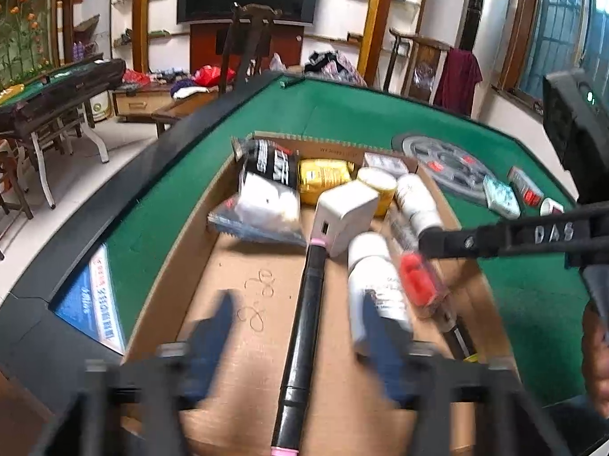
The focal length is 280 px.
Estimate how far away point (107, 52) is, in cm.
203.7
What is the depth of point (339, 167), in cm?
27.0
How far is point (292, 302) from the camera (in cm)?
17.5
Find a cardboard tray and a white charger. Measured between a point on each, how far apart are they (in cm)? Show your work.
Cardboard tray: at (231, 280), depth ≈ 18.3 cm
White charger: at (345, 216), depth ≈ 18.5 cm
Difference across the image ≈ 9.0 cm
Depth difference = 18.5 - 18.3 = 0.2 cm
Distance = √(difference across the image² + depth difference²) = √(9.0² + 0.2²) = 9.0 cm
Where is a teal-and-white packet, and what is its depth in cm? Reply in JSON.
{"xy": [500, 193], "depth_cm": 32.0}
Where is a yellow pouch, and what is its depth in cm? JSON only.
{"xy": [323, 178], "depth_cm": 24.9}
